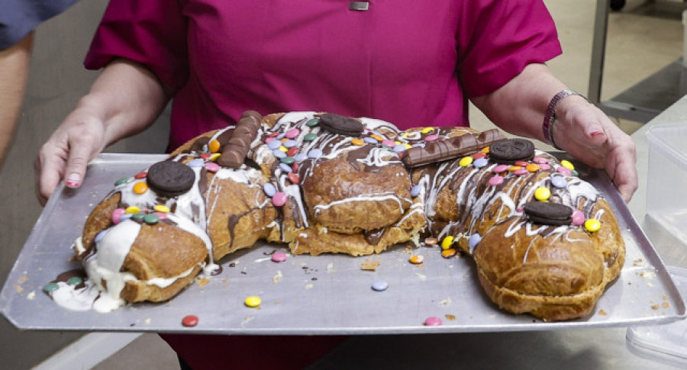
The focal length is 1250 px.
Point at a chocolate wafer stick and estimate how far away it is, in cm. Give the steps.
Position in the image: (450, 148)
Endpoints: (402, 159), (502, 134)
Span in pixels = √((502 − 402)² + (159 − 134)²) = 103 px
Physical span ≈ 9.9 cm
Depth = focal length × physical span / span in pixels = 1250 × 9.9 / 103 = 120.1 cm
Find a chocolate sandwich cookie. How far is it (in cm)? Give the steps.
Position in the image: (170, 178)
Endpoints: (146, 178), (195, 179)
Span in pixels = √((195 − 146)² + (179 − 178)²) = 49 px
Physical span ≈ 4.5 cm
Depth = focal length × physical span / span in pixels = 1250 × 4.5 / 49 = 114.8 cm
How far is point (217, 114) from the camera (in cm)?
131.4
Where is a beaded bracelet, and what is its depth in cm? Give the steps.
Position in the image: (553, 115)
Endpoints: (545, 139), (566, 88)
Span in pixels = √((566 − 545)² + (139 − 88)²) = 55 px
Physical span ≈ 5.6 cm
Depth = focal length × physical span / span in pixels = 1250 × 5.6 / 55 = 127.3 cm
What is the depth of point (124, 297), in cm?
108.4
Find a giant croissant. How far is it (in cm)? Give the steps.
Position in the image: (358, 207)
Endpoints: (102, 203), (614, 218)
Span in pixels = √((614 − 102)² + (218 − 203)²) = 512 px
Physical span ≈ 47.2 cm
Depth = focal length × physical span / span in pixels = 1250 × 47.2 / 512 = 115.2 cm
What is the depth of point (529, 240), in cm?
108.1
